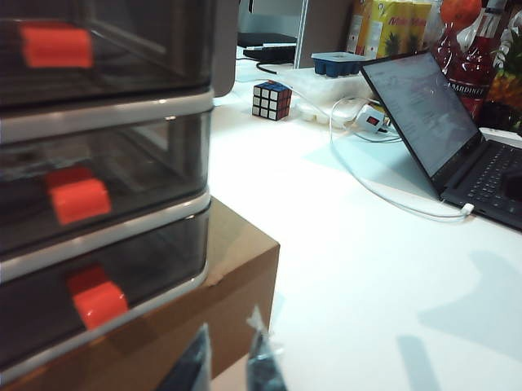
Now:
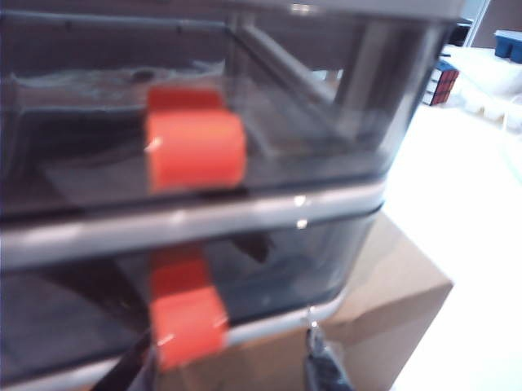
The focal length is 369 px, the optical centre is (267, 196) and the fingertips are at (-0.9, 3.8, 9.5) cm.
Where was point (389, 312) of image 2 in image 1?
[241, 273]
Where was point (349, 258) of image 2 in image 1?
[201, 245]
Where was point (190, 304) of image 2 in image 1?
[101, 289]
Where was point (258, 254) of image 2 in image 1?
[140, 257]
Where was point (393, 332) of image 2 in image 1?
[249, 287]
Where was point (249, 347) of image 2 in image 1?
[149, 316]
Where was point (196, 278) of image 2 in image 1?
[100, 277]
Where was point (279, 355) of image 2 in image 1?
[171, 318]
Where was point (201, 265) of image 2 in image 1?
[102, 269]
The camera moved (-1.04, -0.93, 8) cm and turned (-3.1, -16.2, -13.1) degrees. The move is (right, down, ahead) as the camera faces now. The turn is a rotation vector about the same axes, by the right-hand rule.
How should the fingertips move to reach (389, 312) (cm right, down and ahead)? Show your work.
Same point in image 1: (241, 273)
Lens distortion: small
Corrected for the turn = (241, 273) rotated by (3.1, 16.2, 13.1) degrees = (331, 257)
Shift in x = 331 - 389 = -58 px
Pixels from centre = 331 - 267 = 64 px
Depth = (focal length * move right - pixels from centre * move ahead) / shift = (369 * (-1.04) - 64 * 8) / (-58) = (-383.76 - 512) / (-58) = -895.76 / (-58) = 15.4 cm
Right of the camera = (x - centre x) * depth / focal length = (389 - 267) * 15.4 / 369 = 5.1 cm
Down from the camera = (y - centre y) * depth / focal length = (312 - 196) * 15.4 / 369 = 4.8 cm
Offset = (right, down, depth) - fingertips = (5.1, 4.8, 15.4) - (-0.9, 3.8, 9.5) = (6.0, 1.0, 5.9) cm
Would closing now pinch that exact spot? no
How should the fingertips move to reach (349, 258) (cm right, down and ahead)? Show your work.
Same point in image 1: (201, 245)
Lens distortion: small
Corrected for the turn = (201, 245) rotated by (3.1, 16.2, 13.1) degrees = (298, 220)
Shift in x = 298 - 349 = -51 px
Pixels from centre = 298 - 267 = 31 px
Depth = (focal length * move right - pixels from centre * move ahead) / shift = (369 * (-1.04) - 31 * 8) / (-51) = (-383.76 - 248) / (-51) = -631.76 / (-51) = 12.4 cm
Right of the camera = (x - centre x) * depth / focal length = (349 - 267) * 12.4 / 369 = 2.8 cm
Down from the camera = (y - centre y) * depth / focal length = (258 - 196) * 12.4 / 369 = 2.1 cm
Offset = (right, down, depth) - fingertips = (2.8, 2.1, 12.4) - (-0.9, 3.8, 9.5) = (3.7, -1.7, 2.9) cm
Would closing now pinch that exact spot? no
